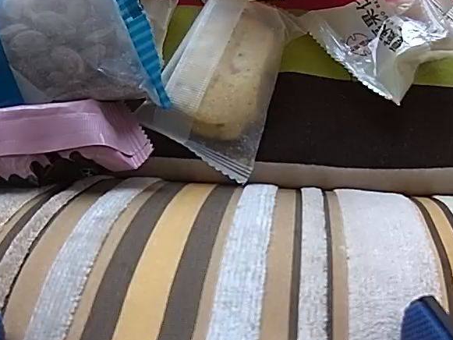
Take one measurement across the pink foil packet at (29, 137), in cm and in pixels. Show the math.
Actual size ≈ 2.5 cm
Opposite edges: (26, 104), (34, 175)
Size in pixels = √((34 - 26)² + (175 - 104)²) = 71 px
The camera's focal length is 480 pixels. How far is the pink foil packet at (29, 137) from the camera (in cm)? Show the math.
Distance = focal length · actual size / size in pixels = 480 · 2.5 / 71 = 16.9 cm
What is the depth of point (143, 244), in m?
0.13
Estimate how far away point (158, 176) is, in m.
0.19
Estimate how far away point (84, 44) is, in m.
0.17
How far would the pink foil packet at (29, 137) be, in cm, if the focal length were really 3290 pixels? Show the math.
Distance = focal length · actual size / size in pixels = 3290 · 2.5 / 71 = 115.8 cm
